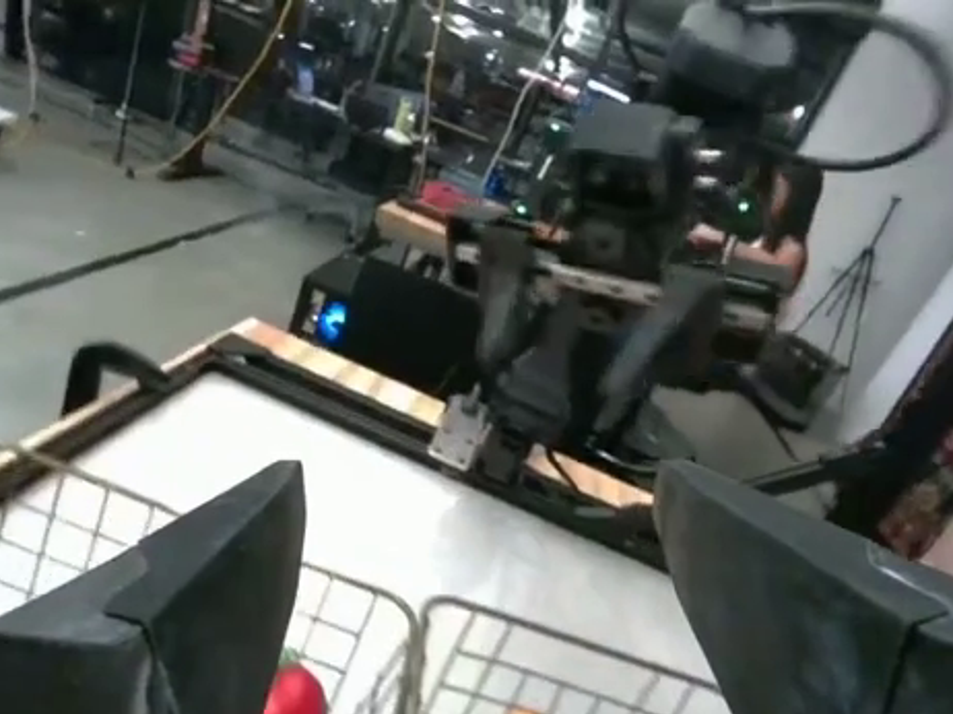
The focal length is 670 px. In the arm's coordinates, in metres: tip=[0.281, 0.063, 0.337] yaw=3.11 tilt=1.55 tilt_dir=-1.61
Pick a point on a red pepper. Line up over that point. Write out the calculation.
Red pepper: at (296, 702)
Spot straight below the gripper: below the image
Error right in the image ≈ 0.012 m
Error up in the image ≈ 0.174 m
Image right, in the arm's axes = (cos(yaw), sin(yaw)) = (cos(3.11), sin(3.11)) = (-1.000, 0.032)
Image up, in the arm's axes = (-sin(yaw), cos(yaw)) = (-0.032, -1.000)
Move = error right × image right + error up × image up = 0.012 × (-1.000, 0.032) + 0.174 × (-0.032, -1.000) = (-0.018, -0.174) m
Target = tip + move = (0.281, 0.063) + (-0.018, -0.174) = (0.263, -0.111) m
Distance to move = √((-0.018)² + (-0.174)²) = 0.175 m
Already lined up (within 0.02 m)? 0.175 ≥ 0.02, so no
